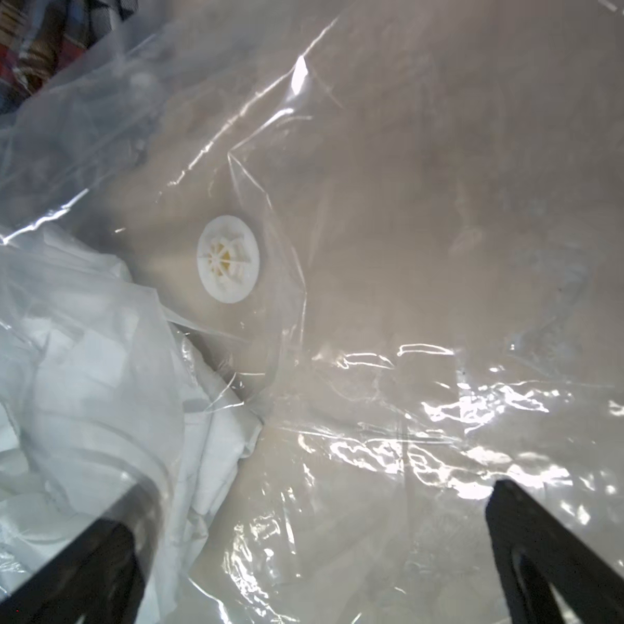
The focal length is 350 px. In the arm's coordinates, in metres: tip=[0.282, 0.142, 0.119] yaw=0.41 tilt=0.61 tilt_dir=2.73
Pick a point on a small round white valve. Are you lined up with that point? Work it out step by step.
Small round white valve: at (225, 248)
Spot straight below the gripper: (412, 402)
Offset right in the image ≈ -0.129 m
Offset up in the image ≈ 0.085 m
Image right, in the arm's axes = (cos(yaw), sin(yaw)) = (cos(0.41), sin(0.41)) = (0.917, 0.399)
Image up, in the arm's axes = (-sin(yaw), cos(yaw)) = (-0.399, 0.917)
Move = offset right × image right + offset up × image up = -0.129 × (0.917, 0.399) + 0.085 × (-0.399, 0.917) = (-0.152, 0.026) m
Goal = tip + move = (0.282, 0.142) + (-0.152, 0.026) = (0.130, 0.168) m
Distance to move = √((-0.152)² + 0.026²) = 0.154 m
Lined up (within 0.02 m)? 0.154 ≥ 0.02, so no
